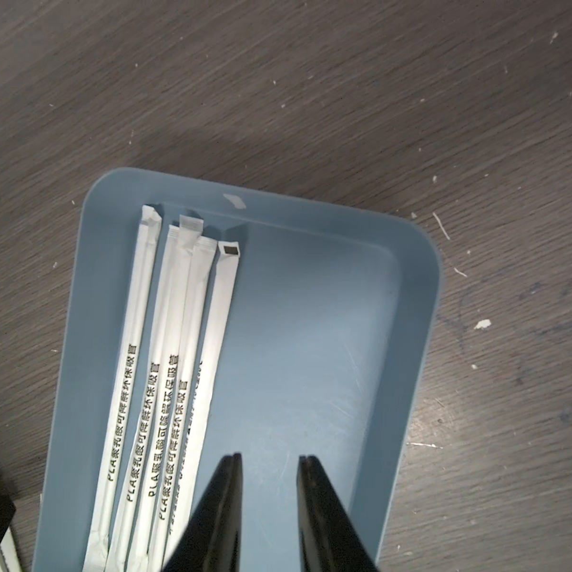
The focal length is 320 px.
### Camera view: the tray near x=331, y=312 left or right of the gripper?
right

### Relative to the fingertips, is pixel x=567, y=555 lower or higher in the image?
lower

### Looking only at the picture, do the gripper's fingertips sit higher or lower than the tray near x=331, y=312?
lower

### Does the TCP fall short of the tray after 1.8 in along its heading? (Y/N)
Y

